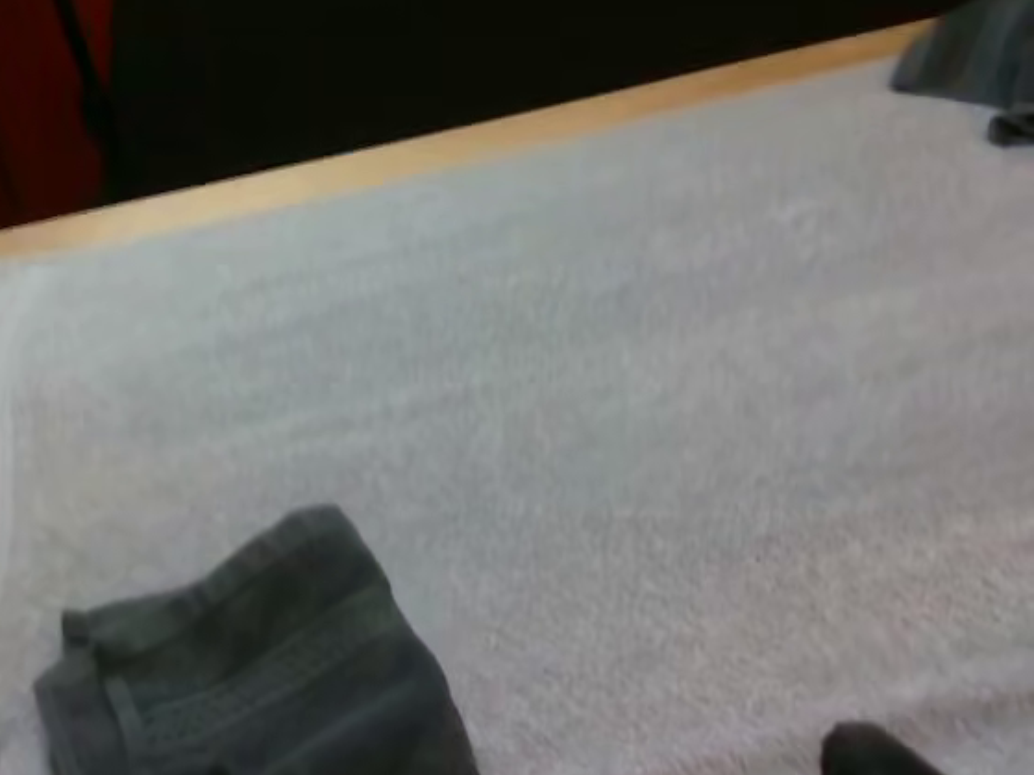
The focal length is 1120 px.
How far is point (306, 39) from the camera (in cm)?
113.2
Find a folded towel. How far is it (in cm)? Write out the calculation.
Location: (248, 685)
Edge pixels: (61, 655), (431, 655)
Size in pixels = 431 - 61 = 370 px
True size ~ 16.6 cm
Distance from the camera = focal length * true size / size in pixels = 1120 * 16.6 / 370 = 50.2 cm
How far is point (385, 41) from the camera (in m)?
1.12
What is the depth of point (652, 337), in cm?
61.4
